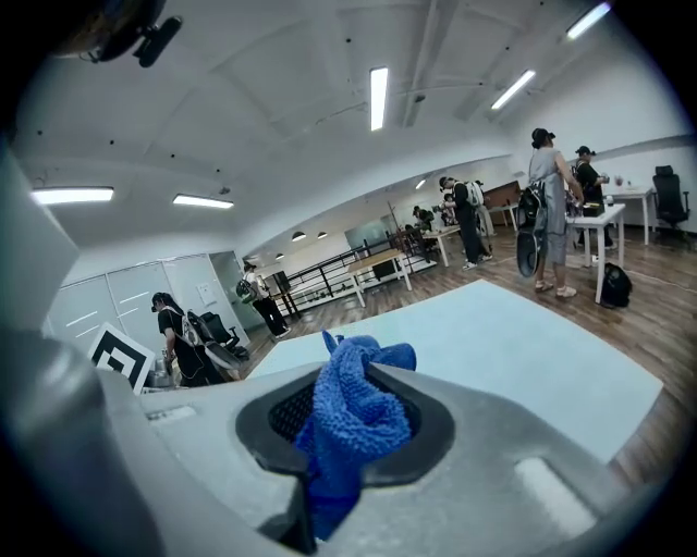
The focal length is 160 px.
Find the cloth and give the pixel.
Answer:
(355, 407)

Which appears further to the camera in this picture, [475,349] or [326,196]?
[326,196]

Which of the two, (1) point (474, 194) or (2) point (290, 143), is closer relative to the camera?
(1) point (474, 194)

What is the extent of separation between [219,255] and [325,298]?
2928mm

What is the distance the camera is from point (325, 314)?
3.370 meters

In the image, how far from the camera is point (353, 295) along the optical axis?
3.860 metres

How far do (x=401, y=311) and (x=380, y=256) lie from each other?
8.021ft

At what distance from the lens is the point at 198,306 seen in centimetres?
248.1

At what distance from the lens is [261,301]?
301.0 centimetres

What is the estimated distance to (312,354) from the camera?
0.672 meters

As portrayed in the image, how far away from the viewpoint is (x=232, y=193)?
327.5 centimetres

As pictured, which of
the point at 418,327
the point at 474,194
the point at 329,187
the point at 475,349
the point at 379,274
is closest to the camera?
the point at 475,349

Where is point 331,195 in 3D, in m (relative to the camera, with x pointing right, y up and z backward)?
(-0.425, 1.942, -3.485)

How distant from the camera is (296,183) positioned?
11.242ft

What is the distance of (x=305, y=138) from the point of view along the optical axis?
8.748 ft

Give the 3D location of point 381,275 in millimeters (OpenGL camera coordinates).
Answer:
(801, 108, -4113)

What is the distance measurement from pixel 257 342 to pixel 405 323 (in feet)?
11.917

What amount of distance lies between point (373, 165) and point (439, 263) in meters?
2.746
